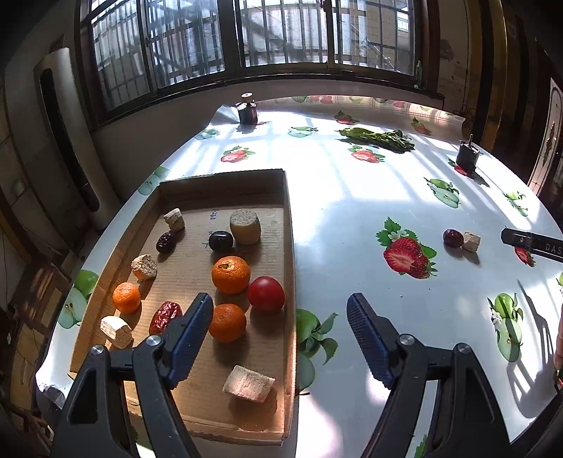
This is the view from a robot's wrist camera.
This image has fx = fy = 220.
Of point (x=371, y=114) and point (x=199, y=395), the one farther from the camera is point (x=371, y=114).
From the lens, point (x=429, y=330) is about 6.0 inches away.
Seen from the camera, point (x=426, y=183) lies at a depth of 12.4 inches.
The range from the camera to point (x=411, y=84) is 37.2 inches.
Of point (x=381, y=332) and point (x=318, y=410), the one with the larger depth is point (x=318, y=410).
